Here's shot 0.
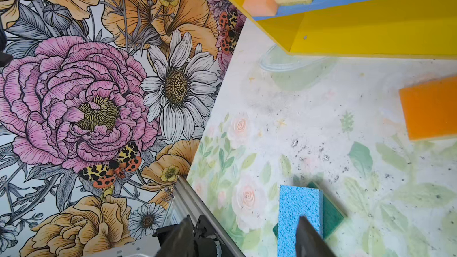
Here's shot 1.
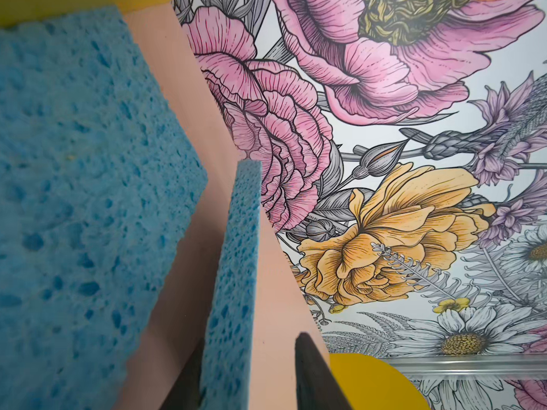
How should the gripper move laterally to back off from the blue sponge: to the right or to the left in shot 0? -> Left.
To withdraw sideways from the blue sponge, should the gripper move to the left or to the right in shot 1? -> Right.
